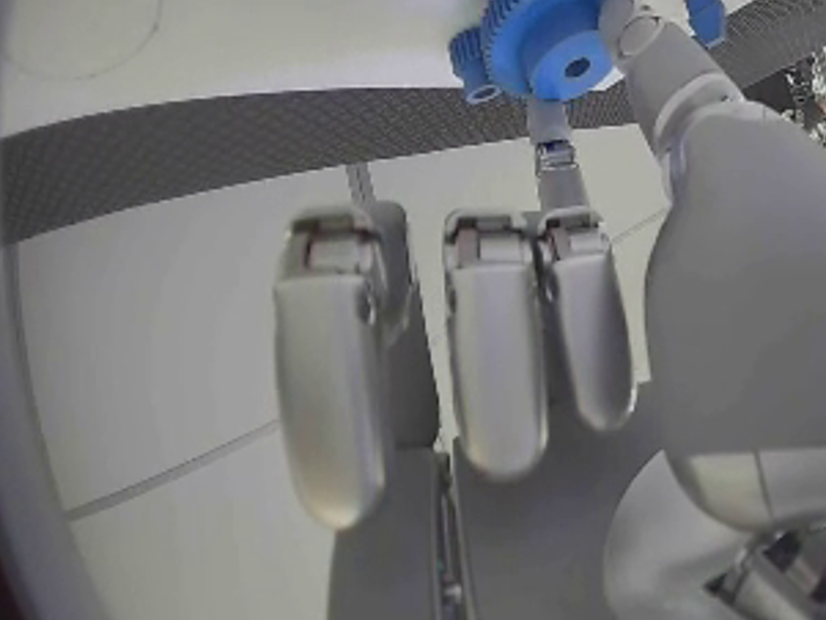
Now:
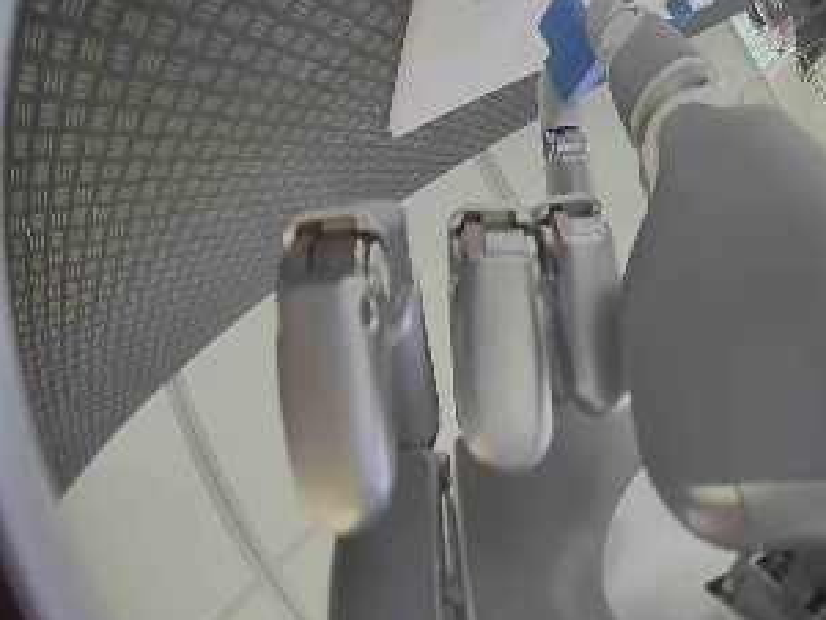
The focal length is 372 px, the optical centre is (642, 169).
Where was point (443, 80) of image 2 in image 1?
out of view
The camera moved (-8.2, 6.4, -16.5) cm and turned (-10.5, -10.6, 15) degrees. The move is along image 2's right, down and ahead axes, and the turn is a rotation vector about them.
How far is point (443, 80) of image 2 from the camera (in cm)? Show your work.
Same point in image 1: out of view, so can't triangulate
Depth ≈ 15.2 cm
